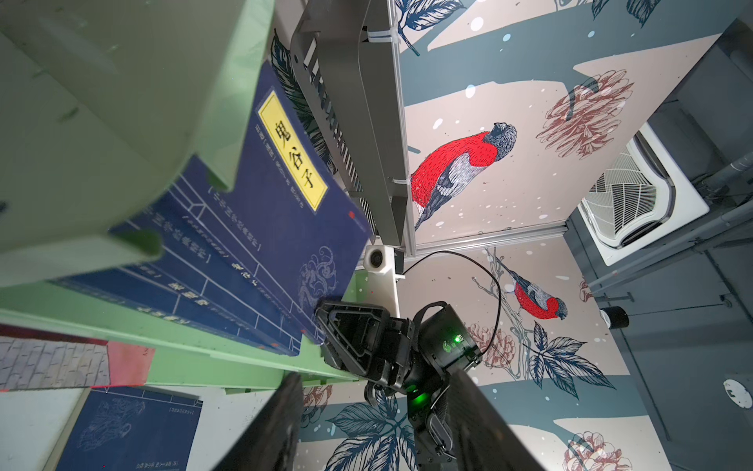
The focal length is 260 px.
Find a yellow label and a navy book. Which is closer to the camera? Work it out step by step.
Yellow label: at (302, 169), depth ≈ 20.1 cm
Navy book: at (134, 429), depth ≈ 34.7 cm
Compare the depths: 20.1 < 34.7
Answer: yellow label
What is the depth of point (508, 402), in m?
0.734
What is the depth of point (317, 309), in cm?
23.1
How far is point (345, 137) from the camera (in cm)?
28.5
